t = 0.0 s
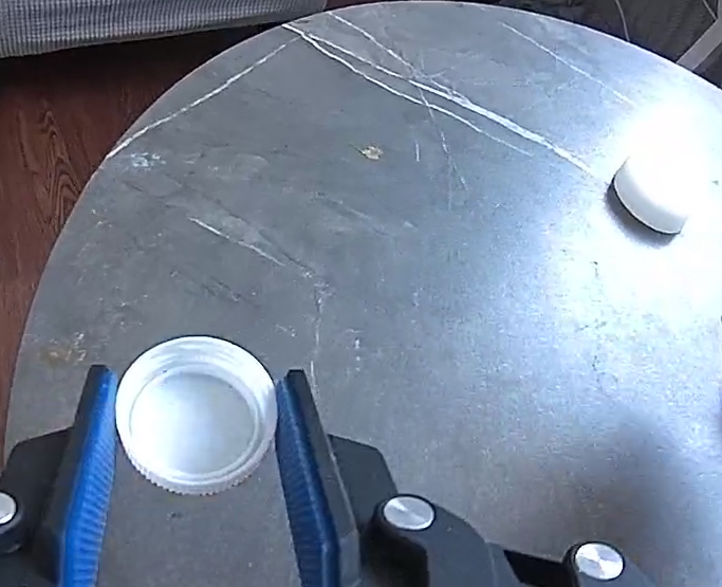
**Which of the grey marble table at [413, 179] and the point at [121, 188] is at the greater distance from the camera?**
the grey marble table at [413, 179]

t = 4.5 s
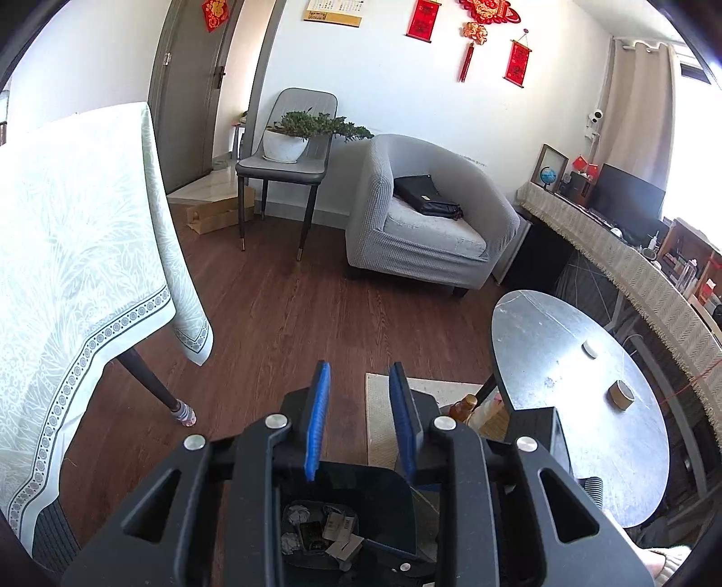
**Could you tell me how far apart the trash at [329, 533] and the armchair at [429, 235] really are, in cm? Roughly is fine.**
106 centimetres

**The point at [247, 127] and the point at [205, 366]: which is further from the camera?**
the point at [247, 127]

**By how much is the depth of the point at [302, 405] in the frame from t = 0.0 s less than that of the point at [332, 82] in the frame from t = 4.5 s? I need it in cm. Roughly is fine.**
106 centimetres

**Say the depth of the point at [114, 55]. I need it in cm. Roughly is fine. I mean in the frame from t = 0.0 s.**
106 centimetres

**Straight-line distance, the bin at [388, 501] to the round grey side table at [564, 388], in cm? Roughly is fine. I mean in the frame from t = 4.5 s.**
36 centimetres

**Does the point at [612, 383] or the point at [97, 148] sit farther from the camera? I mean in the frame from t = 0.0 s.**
the point at [97, 148]

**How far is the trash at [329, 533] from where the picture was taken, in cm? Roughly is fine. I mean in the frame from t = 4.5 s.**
44 centimetres

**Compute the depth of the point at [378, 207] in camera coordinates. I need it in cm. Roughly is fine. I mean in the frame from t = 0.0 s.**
22 centimetres

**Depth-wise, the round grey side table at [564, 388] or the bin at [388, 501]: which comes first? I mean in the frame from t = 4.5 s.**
the round grey side table

